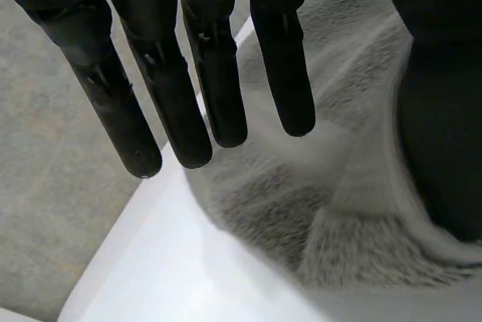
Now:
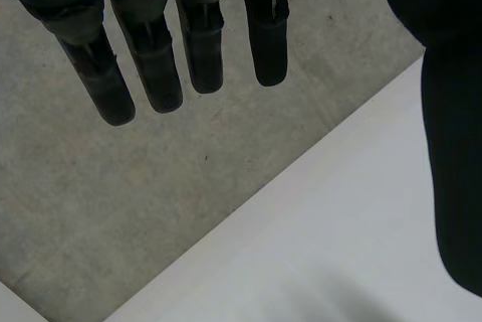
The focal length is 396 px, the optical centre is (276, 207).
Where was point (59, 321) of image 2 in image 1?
[23, 307]
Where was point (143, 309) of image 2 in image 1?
[103, 264]
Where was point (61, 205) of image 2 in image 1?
out of view
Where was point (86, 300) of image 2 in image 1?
[44, 277]
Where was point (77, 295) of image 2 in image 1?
[32, 274]
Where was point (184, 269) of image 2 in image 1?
[133, 211]
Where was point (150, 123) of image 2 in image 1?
[37, 62]
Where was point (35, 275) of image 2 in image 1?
out of view
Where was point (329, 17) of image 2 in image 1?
out of view
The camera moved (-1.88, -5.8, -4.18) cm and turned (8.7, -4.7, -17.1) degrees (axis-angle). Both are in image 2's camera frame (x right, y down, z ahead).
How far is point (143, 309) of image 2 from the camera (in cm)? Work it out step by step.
Match in image 1: (103, 264)
Lens distortion: small
Without the rotation = (103, 264) rotated by (-8.7, 4.7, 17.1) degrees = (119, 274)
Disparity in y = 274 − 309 = -35 px
Pixels from centre = 274 − 207 = 67 px
Depth = (focal length × move down − pixels from centre × move ahead) ÷ disparity = (396 × (-5.8) − 67 × (-4.18)) ÷ (-35) = (-2296.8 − (-280.06)) ÷ (-35) = -2016.74 ÷ (-35) = 57.6 cm
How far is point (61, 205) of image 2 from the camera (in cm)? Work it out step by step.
Match in image 1: out of view, so can't triangulate
Depth by eye ≈ 60.1 cm
